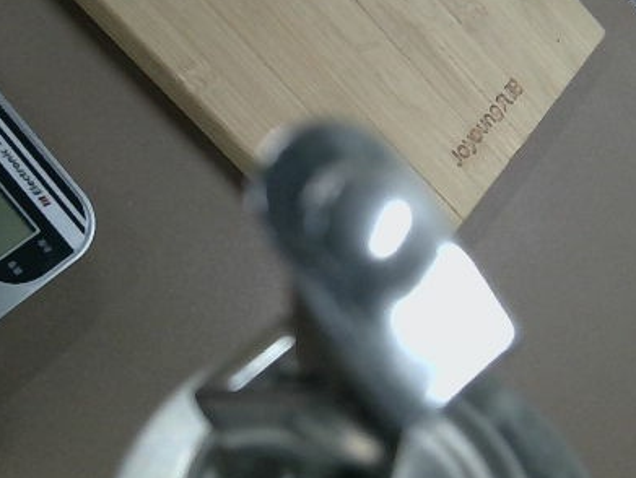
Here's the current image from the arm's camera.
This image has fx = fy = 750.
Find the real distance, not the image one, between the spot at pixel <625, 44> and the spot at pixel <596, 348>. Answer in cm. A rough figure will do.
20
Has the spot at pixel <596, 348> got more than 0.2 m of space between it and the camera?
yes
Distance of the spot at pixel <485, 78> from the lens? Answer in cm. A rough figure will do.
42
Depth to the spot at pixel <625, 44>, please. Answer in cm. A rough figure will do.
50
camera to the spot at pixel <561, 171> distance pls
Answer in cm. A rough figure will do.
45
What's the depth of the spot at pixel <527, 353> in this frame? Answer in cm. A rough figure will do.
41
